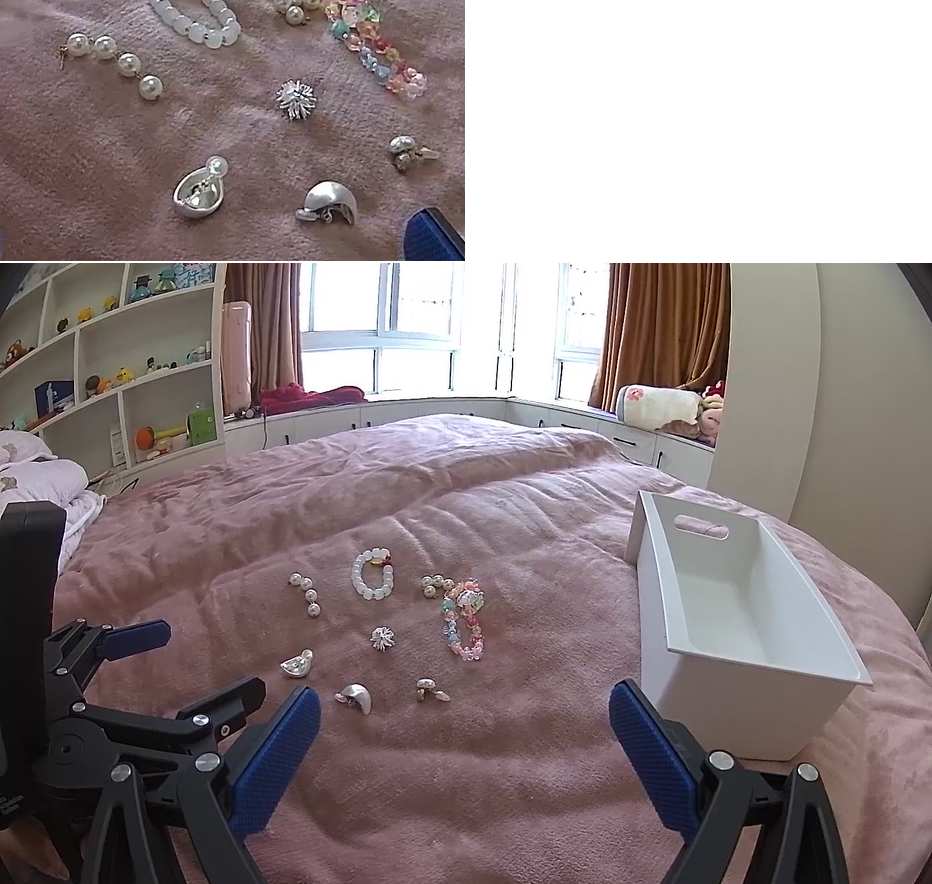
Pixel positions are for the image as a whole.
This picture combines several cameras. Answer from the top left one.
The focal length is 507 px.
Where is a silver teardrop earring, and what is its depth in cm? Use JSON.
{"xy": [201, 190], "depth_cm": 20.9}
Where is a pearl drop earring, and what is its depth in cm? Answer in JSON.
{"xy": [109, 51], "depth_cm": 26.6}
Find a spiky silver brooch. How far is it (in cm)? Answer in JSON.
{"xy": [297, 100], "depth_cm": 25.2}
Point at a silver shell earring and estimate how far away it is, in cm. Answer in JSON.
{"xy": [329, 203], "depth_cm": 20.6}
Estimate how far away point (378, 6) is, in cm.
32.2
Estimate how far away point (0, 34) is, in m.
0.28
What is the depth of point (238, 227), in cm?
20.2
